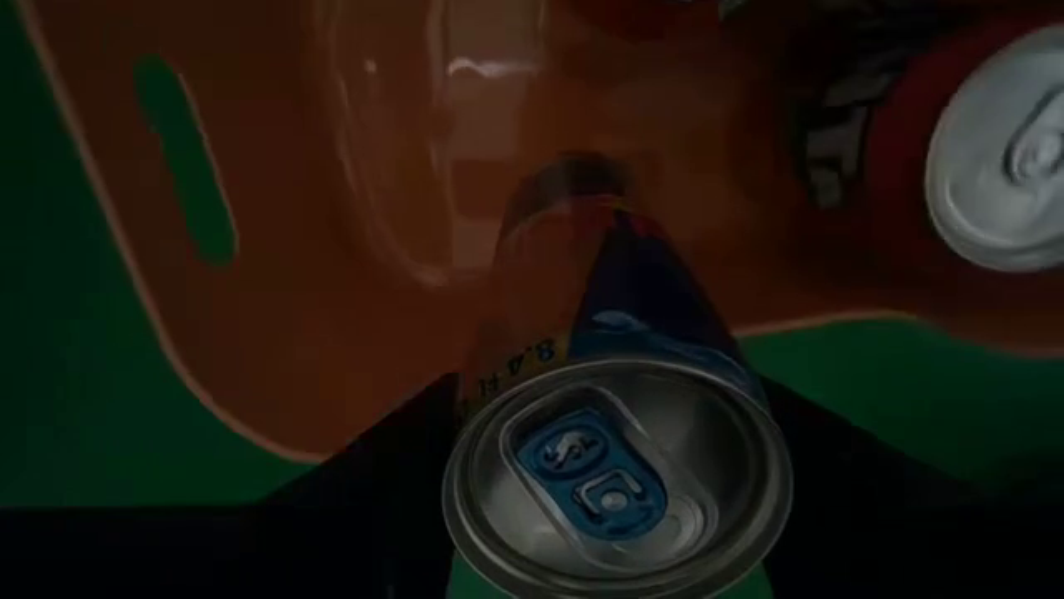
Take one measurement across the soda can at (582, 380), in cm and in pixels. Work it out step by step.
Actual size ≈ 4.6 cm
Endpoints: (471, 359), (769, 417)
Apparent size = √((769 - 471)² + (417 - 359)²) = 304 px
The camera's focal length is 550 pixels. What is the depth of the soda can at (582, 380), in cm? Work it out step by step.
Depth = focal length · actual size / apparent size = 550 · 4.6 / 304 = 8.3 cm
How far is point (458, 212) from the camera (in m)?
0.256
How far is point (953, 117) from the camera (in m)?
0.124
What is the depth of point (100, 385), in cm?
29.0
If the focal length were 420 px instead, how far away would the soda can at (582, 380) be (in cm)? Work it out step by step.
Depth = focal length · actual size / apparent size = 420 · 4.6 / 304 = 6.4 cm
